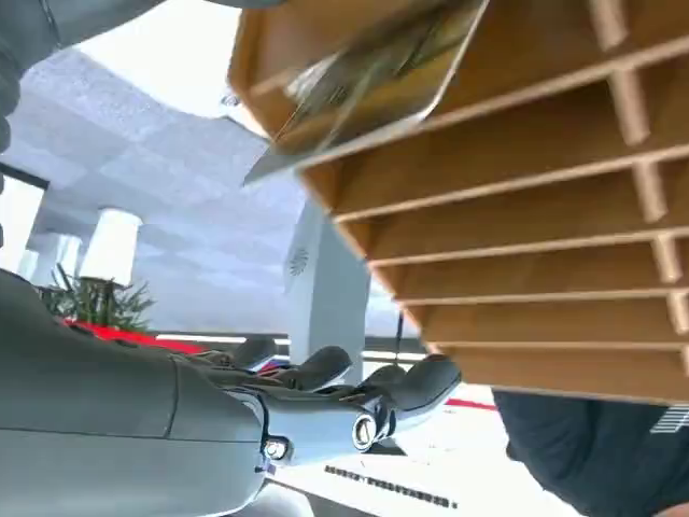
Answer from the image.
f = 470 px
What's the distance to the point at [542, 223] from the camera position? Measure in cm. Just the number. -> 14.8
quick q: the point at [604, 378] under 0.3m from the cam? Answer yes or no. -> yes
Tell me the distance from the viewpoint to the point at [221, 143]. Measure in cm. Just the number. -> 188.3
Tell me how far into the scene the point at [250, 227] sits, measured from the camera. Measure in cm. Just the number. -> 280.8
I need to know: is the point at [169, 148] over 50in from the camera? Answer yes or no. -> yes
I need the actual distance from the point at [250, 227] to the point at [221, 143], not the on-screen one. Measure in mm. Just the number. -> 971
